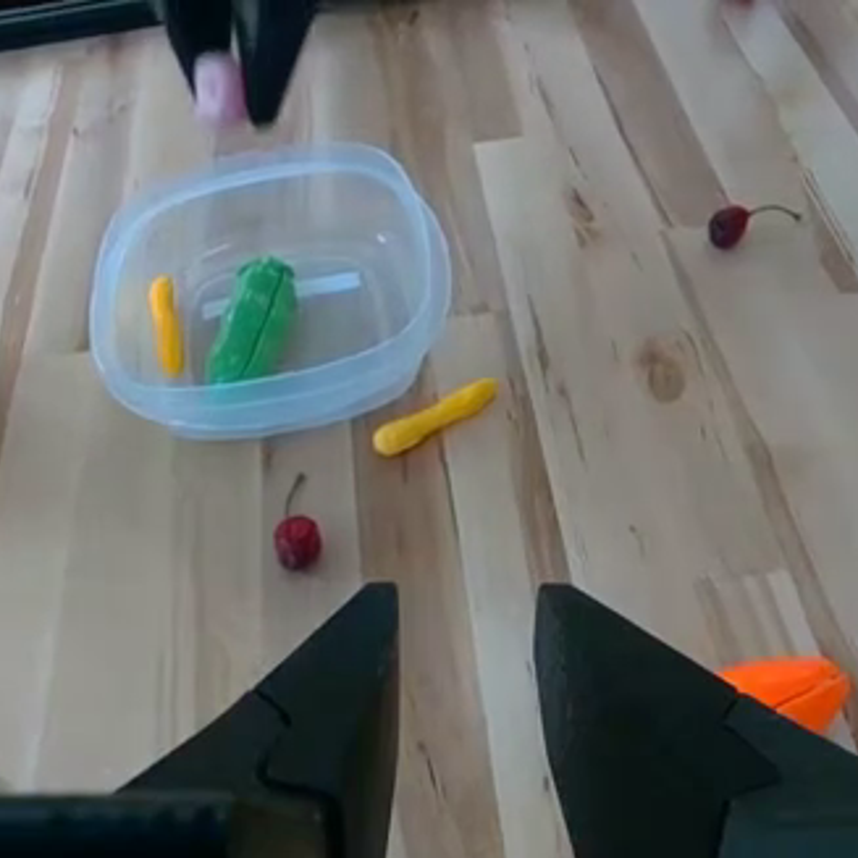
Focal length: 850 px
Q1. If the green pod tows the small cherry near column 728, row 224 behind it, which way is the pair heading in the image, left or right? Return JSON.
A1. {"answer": "left"}

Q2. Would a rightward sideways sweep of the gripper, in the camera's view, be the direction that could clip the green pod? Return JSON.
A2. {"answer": "no"}

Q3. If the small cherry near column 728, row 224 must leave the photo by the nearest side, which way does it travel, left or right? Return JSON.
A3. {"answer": "right"}

